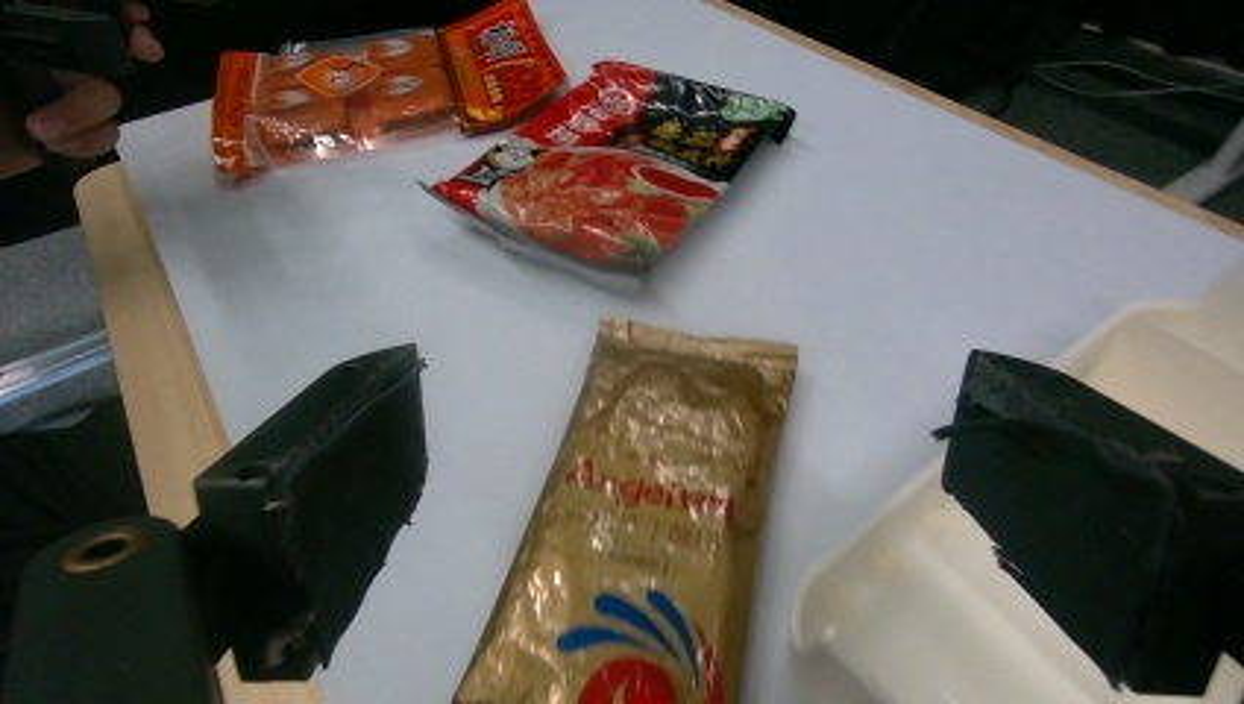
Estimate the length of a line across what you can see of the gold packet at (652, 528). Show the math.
Real size ~ 8.5 cm
Opposite edges: (536, 509), (758, 547)
Apparent size = sqrt((758 - 536)**2 + (547 - 509)**2) = 225 px
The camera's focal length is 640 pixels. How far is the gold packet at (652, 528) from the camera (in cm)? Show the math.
Depth = focal length * real size / apparent size = 640 * 8.5 / 225 = 24.2 cm
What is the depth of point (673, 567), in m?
0.226
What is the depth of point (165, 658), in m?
0.046
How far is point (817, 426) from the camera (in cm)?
29.0
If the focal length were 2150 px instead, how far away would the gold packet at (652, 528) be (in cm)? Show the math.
Depth = focal length * real size / apparent size = 2150 * 8.5 / 225 = 81.2 cm
